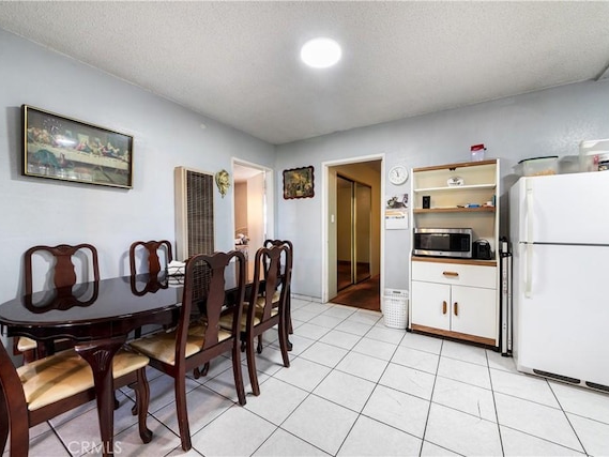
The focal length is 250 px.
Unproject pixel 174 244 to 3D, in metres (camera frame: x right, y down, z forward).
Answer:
(-1.44, 0.18, 2.79)

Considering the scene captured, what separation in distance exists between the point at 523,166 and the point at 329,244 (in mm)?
2481

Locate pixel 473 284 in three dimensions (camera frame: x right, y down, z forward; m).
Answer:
(1.67, 0.55, 2.50)

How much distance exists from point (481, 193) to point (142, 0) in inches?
133

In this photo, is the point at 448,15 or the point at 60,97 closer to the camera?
the point at 448,15

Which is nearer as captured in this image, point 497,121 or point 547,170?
point 547,170

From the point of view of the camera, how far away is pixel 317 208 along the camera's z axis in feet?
12.9

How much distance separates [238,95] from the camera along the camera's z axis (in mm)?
2655

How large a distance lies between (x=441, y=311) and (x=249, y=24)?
303 centimetres

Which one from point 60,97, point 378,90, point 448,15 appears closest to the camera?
point 448,15

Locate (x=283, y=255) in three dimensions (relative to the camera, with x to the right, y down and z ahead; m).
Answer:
(-0.35, 0.44, 4.09)

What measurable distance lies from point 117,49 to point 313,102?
1765mm

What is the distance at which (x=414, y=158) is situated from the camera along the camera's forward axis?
3.19 m

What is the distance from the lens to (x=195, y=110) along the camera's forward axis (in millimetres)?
2998

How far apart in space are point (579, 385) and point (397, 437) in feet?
5.09

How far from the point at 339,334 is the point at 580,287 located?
201 centimetres

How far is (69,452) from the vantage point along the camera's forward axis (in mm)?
1326

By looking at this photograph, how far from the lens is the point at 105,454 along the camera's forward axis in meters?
1.17

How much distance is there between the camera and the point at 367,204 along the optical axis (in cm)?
595

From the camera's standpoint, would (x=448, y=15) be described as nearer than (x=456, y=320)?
Yes

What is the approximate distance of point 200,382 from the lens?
1949mm

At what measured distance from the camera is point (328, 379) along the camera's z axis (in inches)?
77.9

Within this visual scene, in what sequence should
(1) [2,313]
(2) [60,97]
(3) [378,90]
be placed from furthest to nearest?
(3) [378,90] > (2) [60,97] > (1) [2,313]
